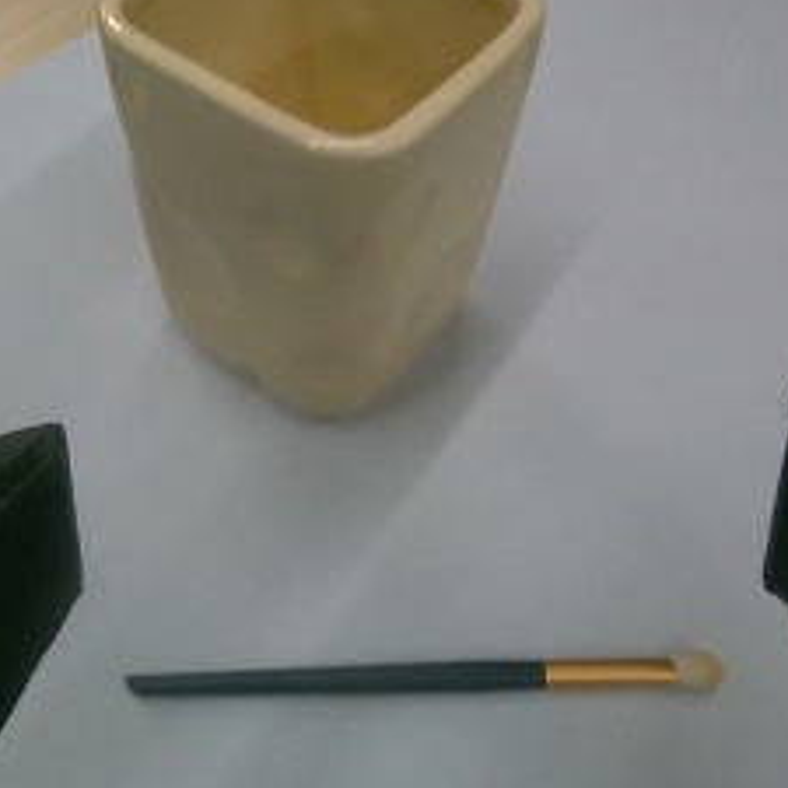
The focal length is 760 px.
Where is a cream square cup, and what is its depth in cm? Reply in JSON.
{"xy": [320, 96], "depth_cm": 23.2}
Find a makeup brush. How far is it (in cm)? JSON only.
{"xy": [691, 670], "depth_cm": 20.1}
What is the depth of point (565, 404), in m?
0.244
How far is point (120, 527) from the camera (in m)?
0.214
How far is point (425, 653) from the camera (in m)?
0.201
